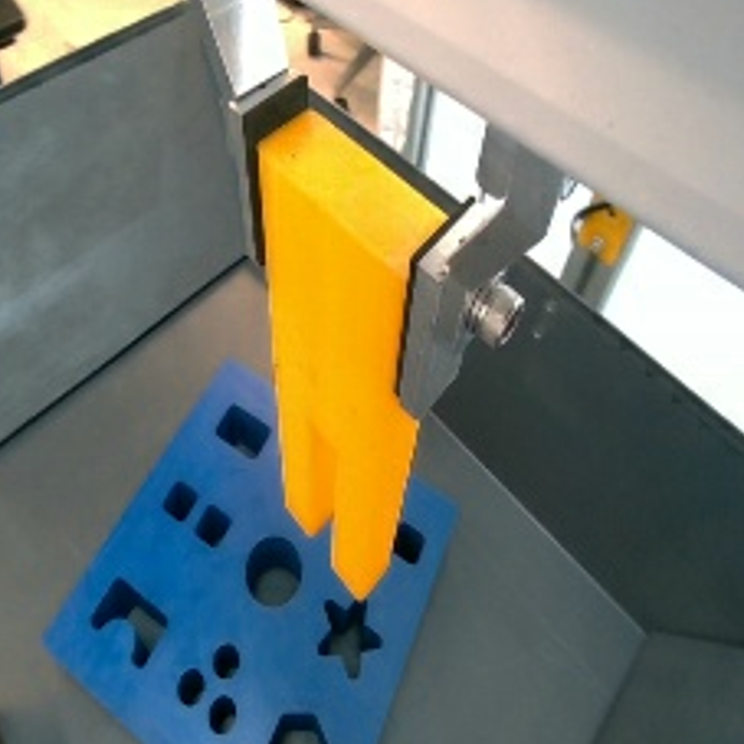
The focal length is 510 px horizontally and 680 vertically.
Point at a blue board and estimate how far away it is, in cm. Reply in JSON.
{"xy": [175, 542], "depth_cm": 39.4}
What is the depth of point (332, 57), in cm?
213.6
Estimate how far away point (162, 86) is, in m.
0.550
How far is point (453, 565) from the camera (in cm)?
44.3
